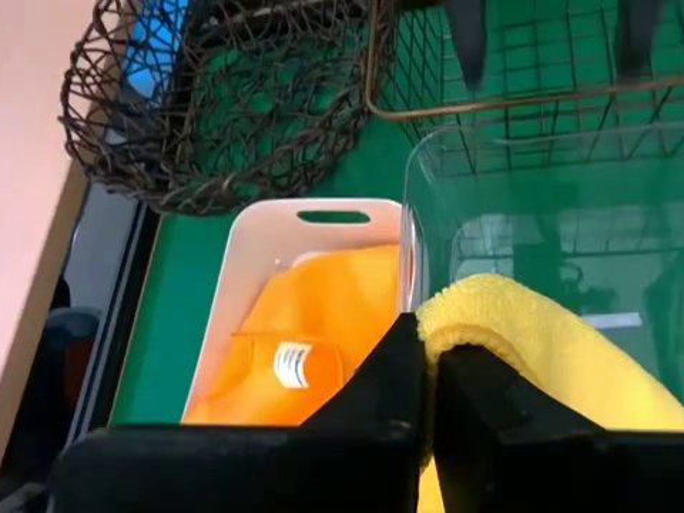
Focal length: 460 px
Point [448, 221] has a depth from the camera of 37.2 cm.
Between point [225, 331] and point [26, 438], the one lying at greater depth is point [26, 438].
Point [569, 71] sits 38.3 cm from the camera.
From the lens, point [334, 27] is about 48.3 cm away.
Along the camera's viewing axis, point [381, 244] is 34.7 cm out.
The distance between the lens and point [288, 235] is 35.8 cm.
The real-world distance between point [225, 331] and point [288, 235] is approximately 8.5 cm.
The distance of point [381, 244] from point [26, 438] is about 38.7 cm.
